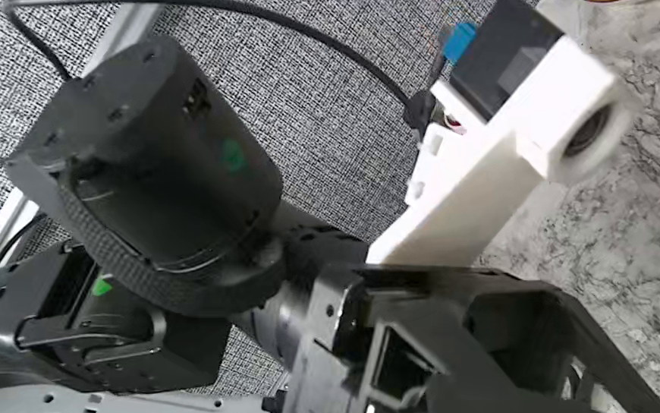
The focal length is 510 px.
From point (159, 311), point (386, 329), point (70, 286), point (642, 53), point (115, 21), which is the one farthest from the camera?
point (115, 21)

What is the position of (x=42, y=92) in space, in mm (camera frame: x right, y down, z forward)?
(-315, -117, 648)

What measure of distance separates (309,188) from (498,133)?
0.632 metres

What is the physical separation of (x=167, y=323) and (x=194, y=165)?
0.086 metres

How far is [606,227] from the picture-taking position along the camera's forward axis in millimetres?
418

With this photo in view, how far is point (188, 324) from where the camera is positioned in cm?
23.1

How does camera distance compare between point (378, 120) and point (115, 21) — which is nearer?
point (115, 21)

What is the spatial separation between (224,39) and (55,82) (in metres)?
0.192

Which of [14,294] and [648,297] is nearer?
[14,294]

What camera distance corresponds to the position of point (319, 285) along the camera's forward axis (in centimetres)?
14.5

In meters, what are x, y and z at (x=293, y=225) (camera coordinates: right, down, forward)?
(-0.012, 0.007, 0.204)

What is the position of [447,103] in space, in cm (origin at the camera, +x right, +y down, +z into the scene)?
(3.7, -3.0, 15.7)

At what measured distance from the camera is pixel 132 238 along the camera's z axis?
17.2 centimetres

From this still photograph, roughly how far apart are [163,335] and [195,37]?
0.516 m

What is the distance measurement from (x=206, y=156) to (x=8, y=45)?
0.568 meters

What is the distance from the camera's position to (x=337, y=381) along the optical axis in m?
0.133

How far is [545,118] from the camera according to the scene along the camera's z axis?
0.417 ft

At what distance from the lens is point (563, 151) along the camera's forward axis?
132 mm

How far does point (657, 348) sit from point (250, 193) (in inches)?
12.56

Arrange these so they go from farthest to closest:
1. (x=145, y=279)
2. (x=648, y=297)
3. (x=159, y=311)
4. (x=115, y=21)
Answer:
(x=115, y=21)
(x=648, y=297)
(x=159, y=311)
(x=145, y=279)

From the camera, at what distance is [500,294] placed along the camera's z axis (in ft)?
0.477

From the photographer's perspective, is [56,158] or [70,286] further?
[70,286]

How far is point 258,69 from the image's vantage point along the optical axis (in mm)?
699
